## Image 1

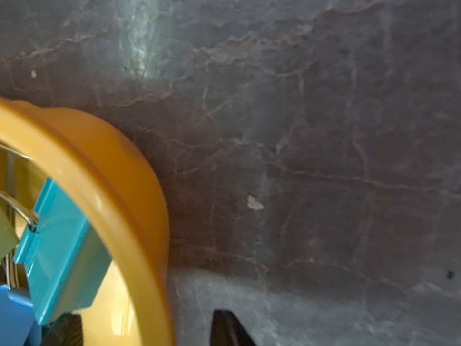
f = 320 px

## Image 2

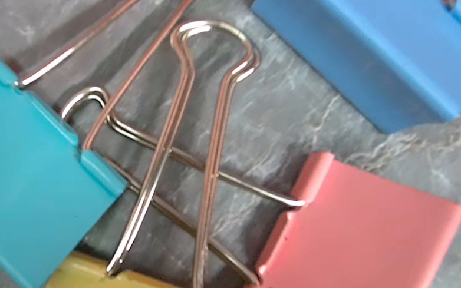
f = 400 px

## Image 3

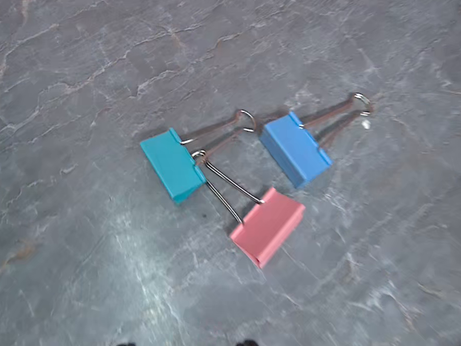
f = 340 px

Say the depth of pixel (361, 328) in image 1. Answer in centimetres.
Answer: 13.4 cm.
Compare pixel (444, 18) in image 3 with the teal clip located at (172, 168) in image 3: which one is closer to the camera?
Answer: The teal clip located at (172, 168) in image 3.
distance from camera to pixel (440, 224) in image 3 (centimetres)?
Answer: 28.7 cm.
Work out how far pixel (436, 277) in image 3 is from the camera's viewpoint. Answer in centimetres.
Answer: 27.5 cm.
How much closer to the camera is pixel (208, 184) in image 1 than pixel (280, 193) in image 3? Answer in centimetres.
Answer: 16.5 cm.
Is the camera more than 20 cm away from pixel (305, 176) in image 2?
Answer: Nope.
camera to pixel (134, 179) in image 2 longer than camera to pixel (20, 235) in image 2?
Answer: Yep.
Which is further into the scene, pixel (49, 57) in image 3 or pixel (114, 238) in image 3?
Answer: Pixel (49, 57) in image 3.
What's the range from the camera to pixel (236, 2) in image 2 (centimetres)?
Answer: 12.0 cm.
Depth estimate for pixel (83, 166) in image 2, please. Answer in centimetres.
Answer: 9.1 cm.
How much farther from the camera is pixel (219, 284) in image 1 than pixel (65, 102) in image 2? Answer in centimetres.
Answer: 2.6 cm.
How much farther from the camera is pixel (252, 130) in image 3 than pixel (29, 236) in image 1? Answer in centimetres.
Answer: 19.5 cm.
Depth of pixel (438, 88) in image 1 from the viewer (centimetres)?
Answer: 11.4 cm.
